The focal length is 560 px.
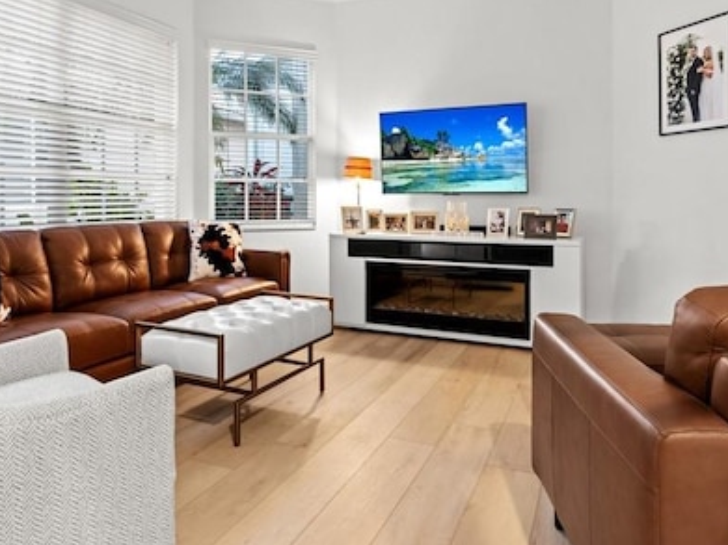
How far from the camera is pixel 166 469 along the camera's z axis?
5.52 feet

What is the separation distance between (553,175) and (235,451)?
322 centimetres

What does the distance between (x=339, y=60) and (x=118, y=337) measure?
334 cm

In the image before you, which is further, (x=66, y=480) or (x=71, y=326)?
(x=71, y=326)

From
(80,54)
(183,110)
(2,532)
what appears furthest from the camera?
(183,110)

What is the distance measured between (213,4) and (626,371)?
15.2 feet

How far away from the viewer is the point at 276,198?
5.10 meters

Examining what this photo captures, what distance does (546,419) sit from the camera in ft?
5.98

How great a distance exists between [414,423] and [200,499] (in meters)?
1.10

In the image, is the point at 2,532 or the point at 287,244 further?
the point at 287,244

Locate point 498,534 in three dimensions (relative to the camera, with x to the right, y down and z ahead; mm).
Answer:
(441, 851, 1888)

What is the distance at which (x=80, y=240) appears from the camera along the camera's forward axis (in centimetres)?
346

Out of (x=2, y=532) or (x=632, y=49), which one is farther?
(x=632, y=49)

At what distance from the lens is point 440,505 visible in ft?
6.81

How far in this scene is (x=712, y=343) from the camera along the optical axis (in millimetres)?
1105

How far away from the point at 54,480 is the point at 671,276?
3.73m

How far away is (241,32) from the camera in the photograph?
478 cm

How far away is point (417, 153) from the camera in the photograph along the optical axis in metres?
4.73

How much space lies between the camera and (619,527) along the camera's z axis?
1.19m

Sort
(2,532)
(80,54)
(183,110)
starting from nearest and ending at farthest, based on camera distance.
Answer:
(2,532) < (80,54) < (183,110)

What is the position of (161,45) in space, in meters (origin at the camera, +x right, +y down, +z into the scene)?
(-1.62, -1.83, 4.37)

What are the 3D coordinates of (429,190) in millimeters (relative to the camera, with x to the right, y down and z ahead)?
(566, -717, 4740)

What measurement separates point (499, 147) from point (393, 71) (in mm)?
1235
